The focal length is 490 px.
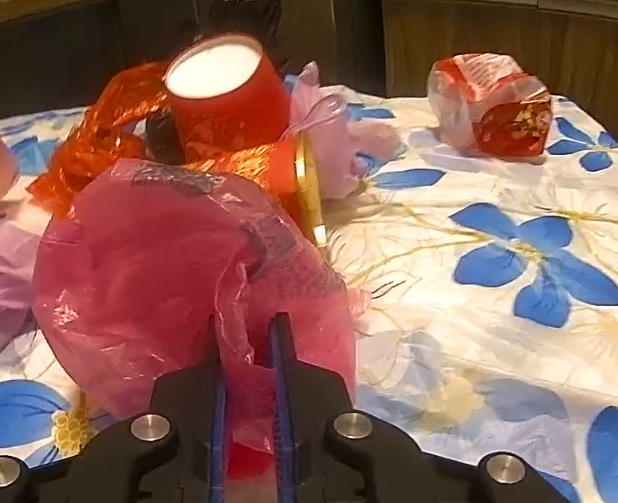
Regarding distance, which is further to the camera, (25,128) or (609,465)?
(25,128)

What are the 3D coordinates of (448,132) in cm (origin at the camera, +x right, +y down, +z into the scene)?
(11.1, -9.1, 37.0)

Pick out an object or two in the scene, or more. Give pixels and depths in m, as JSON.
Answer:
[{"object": "crumpled pink plastic bag", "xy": [171, 266], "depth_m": 0.120}, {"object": "small red packet", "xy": [498, 118], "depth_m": 0.337}]

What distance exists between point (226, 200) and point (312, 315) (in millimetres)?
41

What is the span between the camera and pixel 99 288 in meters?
0.122

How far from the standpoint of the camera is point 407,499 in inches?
2.58

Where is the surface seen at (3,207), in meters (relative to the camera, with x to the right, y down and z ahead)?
(-0.217, -0.028, 0.302)

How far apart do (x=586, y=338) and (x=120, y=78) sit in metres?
0.262

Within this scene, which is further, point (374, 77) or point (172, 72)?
point (374, 77)

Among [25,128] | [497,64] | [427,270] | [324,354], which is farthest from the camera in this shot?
[25,128]

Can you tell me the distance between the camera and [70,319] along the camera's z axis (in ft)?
0.403

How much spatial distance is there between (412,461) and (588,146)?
40.0 centimetres

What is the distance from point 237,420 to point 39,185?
26.1cm

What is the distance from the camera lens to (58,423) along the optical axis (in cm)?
15.9

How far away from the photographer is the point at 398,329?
0.631 ft

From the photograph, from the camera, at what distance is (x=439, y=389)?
16.8 cm

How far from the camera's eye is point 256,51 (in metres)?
0.231

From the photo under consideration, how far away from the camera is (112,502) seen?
0.199ft
